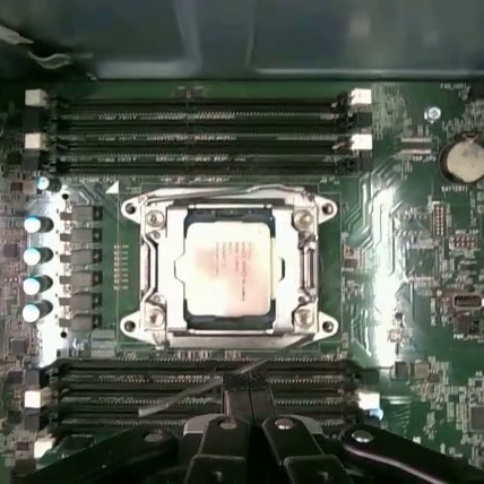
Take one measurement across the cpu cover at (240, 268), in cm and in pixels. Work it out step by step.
Real span: about 8.3 cm
Opposite edges: (140, 268), (318, 268)
Apparent span = 318 - 140 = 178 px
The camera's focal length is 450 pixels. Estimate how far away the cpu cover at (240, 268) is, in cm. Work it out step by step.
Distance from the camera = focal length * real span / apparent span = 450 * 8.3 / 178 = 21.0 cm
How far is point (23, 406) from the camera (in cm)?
21.2
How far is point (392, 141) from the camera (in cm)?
21.7
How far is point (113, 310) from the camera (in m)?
0.21
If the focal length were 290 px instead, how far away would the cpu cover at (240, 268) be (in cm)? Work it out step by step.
Distance from the camera = focal length * real span / apparent span = 290 * 8.3 / 178 = 13.5 cm
